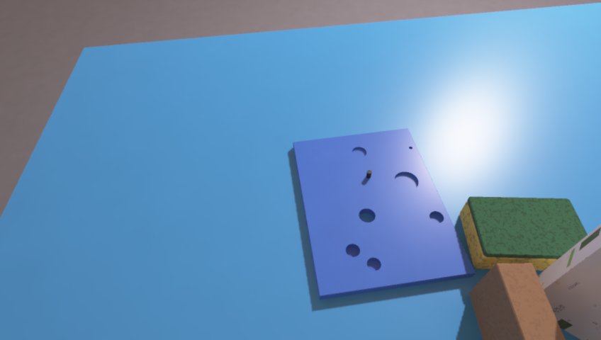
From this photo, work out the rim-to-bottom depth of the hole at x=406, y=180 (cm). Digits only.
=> 0.4
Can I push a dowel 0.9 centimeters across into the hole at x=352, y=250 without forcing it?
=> yes
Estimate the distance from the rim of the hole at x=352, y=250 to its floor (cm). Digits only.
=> 0.8
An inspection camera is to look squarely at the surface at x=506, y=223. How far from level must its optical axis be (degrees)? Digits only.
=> 90
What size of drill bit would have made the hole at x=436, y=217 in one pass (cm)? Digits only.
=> 1.5
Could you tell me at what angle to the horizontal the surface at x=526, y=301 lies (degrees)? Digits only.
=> 0
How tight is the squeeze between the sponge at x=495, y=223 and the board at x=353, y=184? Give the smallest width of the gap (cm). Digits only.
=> 0.5
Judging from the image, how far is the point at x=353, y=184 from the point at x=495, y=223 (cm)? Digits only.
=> 14.8
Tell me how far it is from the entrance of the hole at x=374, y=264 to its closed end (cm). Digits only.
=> 0.6
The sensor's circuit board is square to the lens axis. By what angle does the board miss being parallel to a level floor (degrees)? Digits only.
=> 39
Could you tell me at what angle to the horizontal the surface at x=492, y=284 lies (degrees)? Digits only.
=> 90
